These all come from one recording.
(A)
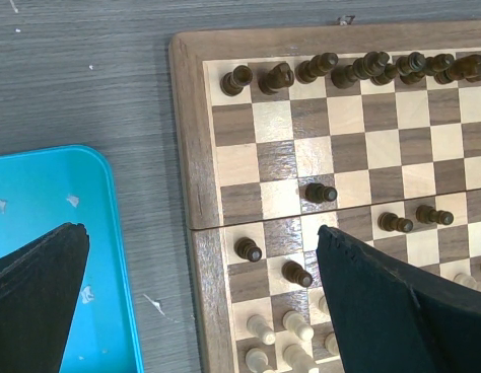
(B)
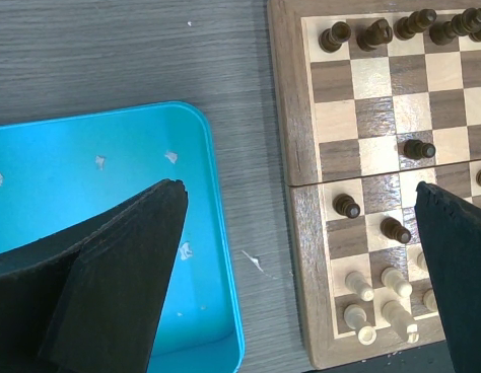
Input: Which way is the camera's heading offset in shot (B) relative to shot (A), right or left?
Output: Left.
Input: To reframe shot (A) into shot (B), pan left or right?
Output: Left.
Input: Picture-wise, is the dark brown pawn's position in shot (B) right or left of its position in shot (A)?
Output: Right.
